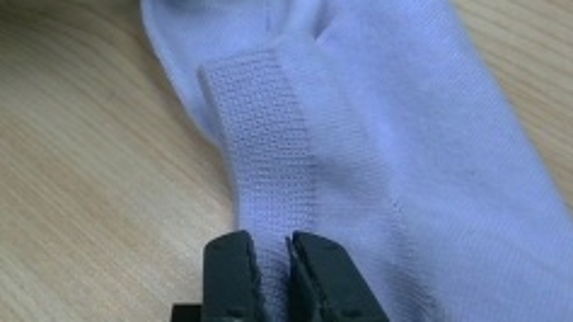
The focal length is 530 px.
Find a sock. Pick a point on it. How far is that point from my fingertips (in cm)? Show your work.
Where the fingertips would meet: at (265, 272), depth: about 11.2 cm
Sock: at (337, 88), depth: about 11.1 cm
Ahead = object depth - fingertip depth = 11.1 - 11.2 = -0.1 cm
Right of the fingertips: about 1.5 cm
Down from the fingertips: about -3.9 cm
Total distance = sqrt(ahead^2 + right^2 + down^2) = sqrt((-0.1)^2 + 1.5^2 + (-3.9)^2) = 4.2 cm
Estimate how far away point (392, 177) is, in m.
0.098
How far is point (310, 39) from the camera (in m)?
0.106
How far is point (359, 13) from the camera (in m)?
0.128
